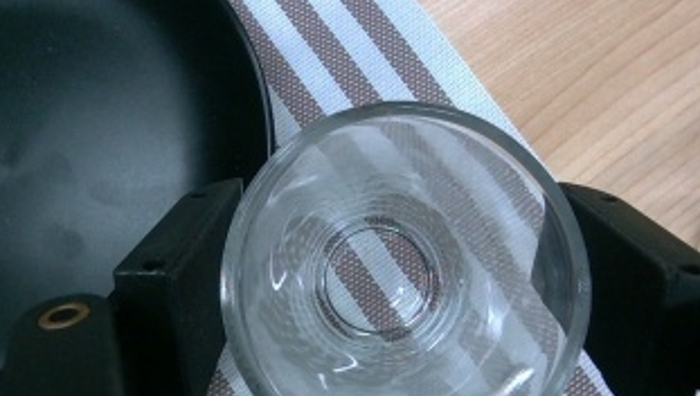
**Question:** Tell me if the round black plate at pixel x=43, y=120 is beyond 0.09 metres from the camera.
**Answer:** yes

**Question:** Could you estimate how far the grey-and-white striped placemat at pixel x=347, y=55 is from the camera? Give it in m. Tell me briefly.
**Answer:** The grey-and-white striped placemat at pixel x=347, y=55 sits about 0.205 metres away.

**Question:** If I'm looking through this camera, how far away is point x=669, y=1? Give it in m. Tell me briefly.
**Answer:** The camera is 0.207 metres from point x=669, y=1.

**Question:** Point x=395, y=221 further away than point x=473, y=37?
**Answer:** no

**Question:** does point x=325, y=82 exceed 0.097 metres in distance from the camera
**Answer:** yes

